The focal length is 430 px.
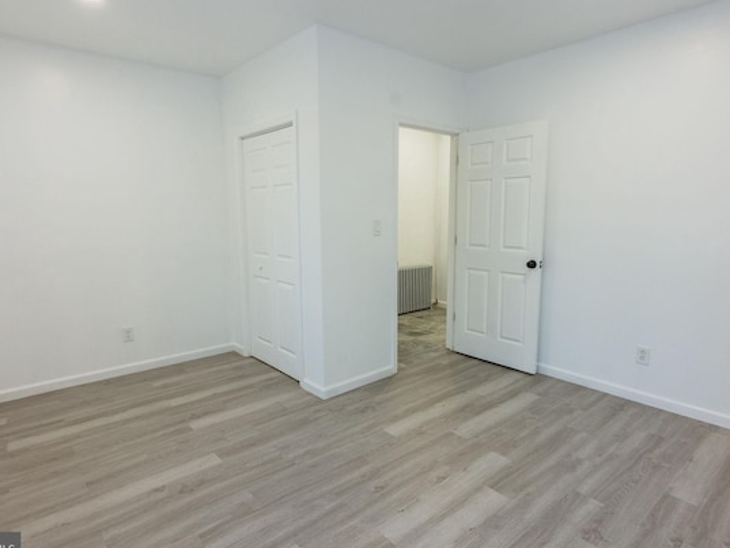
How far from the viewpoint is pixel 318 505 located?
2027 millimetres

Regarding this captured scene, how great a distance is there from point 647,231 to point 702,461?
1.43m

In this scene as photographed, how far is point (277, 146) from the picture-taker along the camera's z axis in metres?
3.42

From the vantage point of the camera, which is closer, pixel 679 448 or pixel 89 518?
pixel 89 518

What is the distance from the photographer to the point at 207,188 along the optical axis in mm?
3986

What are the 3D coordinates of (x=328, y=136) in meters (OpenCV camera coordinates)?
(-0.25, -0.94, 2.97)

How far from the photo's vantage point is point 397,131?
3426mm

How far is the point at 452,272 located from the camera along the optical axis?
4139 millimetres

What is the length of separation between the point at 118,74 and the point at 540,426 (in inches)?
159

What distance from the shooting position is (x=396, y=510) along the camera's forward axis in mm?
1981

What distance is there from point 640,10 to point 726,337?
2.09m

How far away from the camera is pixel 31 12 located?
8.69 ft

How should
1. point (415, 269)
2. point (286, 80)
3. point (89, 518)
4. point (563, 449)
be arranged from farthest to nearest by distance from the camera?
point (415, 269), point (286, 80), point (563, 449), point (89, 518)

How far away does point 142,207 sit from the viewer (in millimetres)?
3630

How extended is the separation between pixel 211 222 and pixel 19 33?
185 centimetres

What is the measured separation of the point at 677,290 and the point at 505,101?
77.3 inches

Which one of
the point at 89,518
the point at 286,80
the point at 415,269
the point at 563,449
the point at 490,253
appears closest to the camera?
the point at 89,518

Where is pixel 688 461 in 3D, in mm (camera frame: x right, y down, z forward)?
(1753, 1016, 2369)

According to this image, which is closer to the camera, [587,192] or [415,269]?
[587,192]

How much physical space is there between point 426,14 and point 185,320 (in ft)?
10.3

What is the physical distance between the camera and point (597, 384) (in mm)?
3290

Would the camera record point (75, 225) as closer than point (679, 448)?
No

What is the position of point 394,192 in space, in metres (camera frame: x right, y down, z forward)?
(0.24, -0.65, 3.43)
